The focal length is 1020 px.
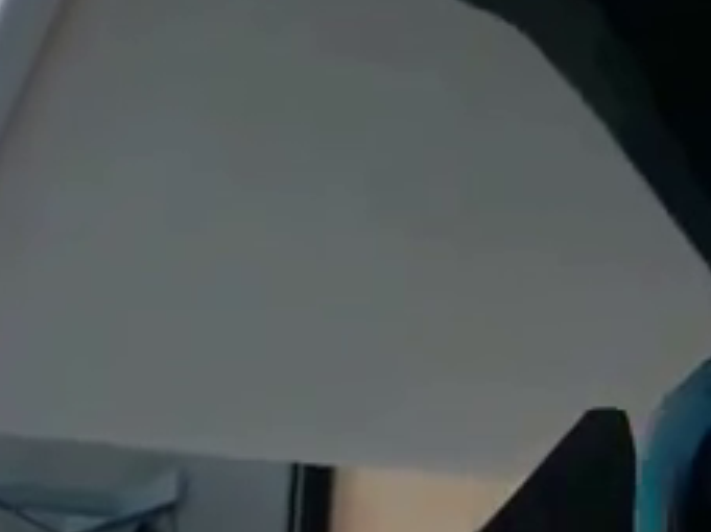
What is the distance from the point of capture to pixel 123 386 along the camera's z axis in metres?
0.275

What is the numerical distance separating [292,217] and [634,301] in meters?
0.115

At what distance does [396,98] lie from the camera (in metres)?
0.245

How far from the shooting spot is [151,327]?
26.6cm

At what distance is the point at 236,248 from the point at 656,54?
15.6cm

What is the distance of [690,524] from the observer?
0.088 metres

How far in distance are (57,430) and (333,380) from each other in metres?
0.070

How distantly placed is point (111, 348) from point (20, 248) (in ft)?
0.115

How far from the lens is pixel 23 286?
25.2 centimetres

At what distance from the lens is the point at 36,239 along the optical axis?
0.804 feet

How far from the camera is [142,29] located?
8.74 inches

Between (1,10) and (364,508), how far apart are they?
0.416m

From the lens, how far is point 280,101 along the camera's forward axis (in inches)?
9.37

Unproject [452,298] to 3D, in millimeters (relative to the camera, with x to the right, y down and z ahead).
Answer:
(28, 9, 283)

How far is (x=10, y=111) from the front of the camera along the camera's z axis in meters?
0.225

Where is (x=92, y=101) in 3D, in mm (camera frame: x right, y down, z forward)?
(-53, -34, 229)

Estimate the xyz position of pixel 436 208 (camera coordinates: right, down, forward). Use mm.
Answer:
(22, -15, 264)
